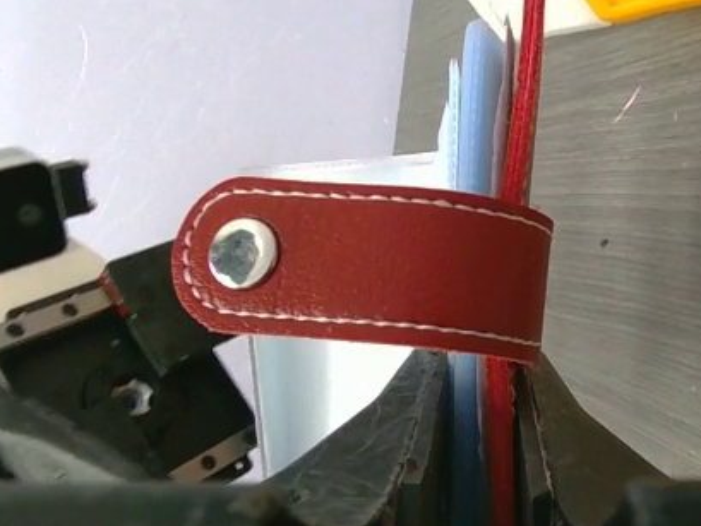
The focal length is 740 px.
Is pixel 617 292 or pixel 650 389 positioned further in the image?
pixel 617 292

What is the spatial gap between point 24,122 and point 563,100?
546 millimetres

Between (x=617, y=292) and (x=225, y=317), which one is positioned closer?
(x=225, y=317)

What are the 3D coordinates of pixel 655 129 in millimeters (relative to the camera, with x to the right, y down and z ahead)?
(141, -63, 325)

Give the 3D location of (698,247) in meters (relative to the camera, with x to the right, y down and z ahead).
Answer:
(0.144, -0.007, 0.286)

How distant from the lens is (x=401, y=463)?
84 mm

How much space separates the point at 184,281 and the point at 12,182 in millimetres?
237

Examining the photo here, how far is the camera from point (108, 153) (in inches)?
30.78

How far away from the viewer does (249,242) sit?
10.0cm

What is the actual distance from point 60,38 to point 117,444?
1.893 feet

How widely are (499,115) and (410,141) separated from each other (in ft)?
1.97

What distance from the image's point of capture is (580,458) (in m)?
0.08

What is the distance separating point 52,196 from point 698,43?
27.5 cm

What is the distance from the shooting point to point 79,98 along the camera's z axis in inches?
30.33

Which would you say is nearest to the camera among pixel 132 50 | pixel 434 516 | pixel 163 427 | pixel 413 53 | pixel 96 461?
pixel 434 516

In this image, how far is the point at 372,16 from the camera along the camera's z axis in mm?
812

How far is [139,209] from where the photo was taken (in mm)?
794

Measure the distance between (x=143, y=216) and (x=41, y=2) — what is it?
0.701 ft

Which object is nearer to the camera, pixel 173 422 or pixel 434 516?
pixel 434 516

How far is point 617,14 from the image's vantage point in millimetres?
307

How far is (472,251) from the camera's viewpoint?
0.10m

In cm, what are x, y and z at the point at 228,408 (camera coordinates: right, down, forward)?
(-4.8, 6.0, 31.9)

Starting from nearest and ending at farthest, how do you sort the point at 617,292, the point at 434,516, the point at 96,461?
the point at 434,516 → the point at 96,461 → the point at 617,292
